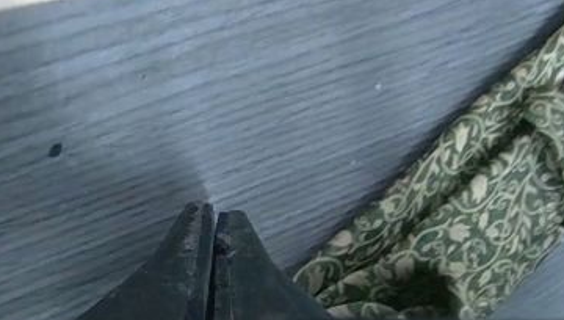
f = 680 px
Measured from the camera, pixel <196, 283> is 99 mm away.
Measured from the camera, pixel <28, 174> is 136 mm away.
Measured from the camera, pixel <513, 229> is 202 mm away.
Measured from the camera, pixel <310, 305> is 91 mm away.
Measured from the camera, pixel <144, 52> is 144 mm away.
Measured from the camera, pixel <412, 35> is 184 mm away.
